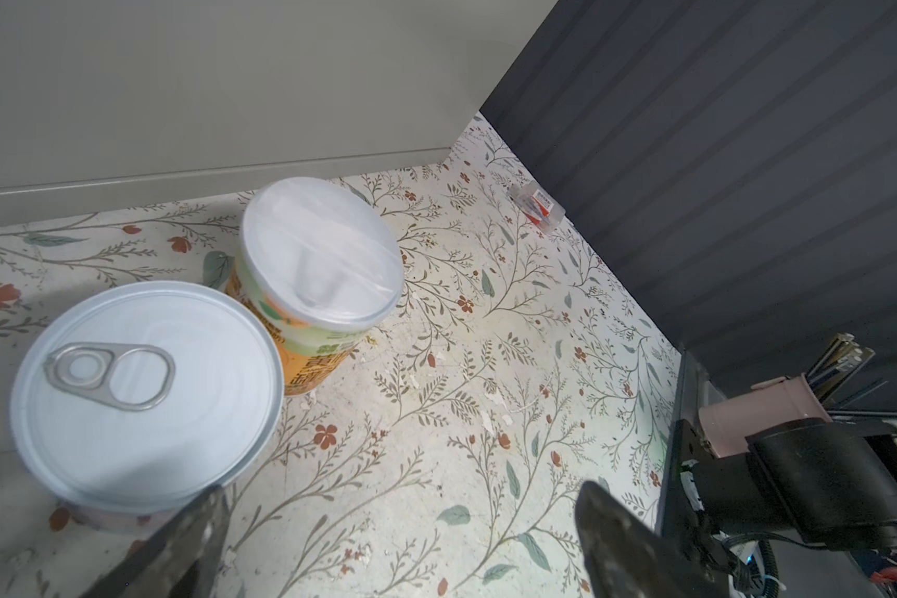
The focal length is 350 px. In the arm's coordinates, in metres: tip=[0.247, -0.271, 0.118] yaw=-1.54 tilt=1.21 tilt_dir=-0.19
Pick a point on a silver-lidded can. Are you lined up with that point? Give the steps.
Silver-lidded can: at (148, 389)
Going straight down, the gripper lands at: (285, 552)
Offset right in the picture: about -0.070 m
Offset up in the picture: about 0.033 m
Picture right, in the arm's axes = (cos(yaw), sin(yaw)) = (cos(-1.54), sin(-1.54)) = (0.031, -1.000)
Picture up, in the arm's axes = (-sin(yaw), cos(yaw)) = (1.000, 0.031)
Move = offset right * picture right + offset up * picture up = -0.070 * (0.031, -1.000) + 0.033 * (1.000, 0.031) = (0.031, 0.071) m
Goal = tip + move = (0.247, -0.271) + (0.031, 0.071) = (0.278, -0.200) m
Distance to move = sqrt(0.031^2 + 0.071^2) = 0.077 m
Lined up (within 0.02 m)? 0.077 >= 0.02, so no
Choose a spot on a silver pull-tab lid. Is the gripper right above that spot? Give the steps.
Silver pull-tab lid: at (78, 365)
Going straight down, the gripper lands at: (285, 552)
Offset right in the picture: about -0.090 m
Offset up in the picture: about 0.036 m
Picture right, in the arm's axes = (cos(yaw), sin(yaw)) = (cos(-1.54), sin(-1.54)) = (0.031, -1.000)
Picture up, in the arm's axes = (-sin(yaw), cos(yaw)) = (1.000, 0.031)
Move = offset right * picture right + offset up * picture up = -0.090 * (0.031, -1.000) + 0.036 * (1.000, 0.031) = (0.033, 0.091) m
Goal = tip + move = (0.247, -0.271) + (0.033, 0.091) = (0.280, -0.180) m
Distance to move = sqrt(0.033^2 + 0.091^2) = 0.097 m
Lined up (within 0.02 m)? 0.097 >= 0.02, so no
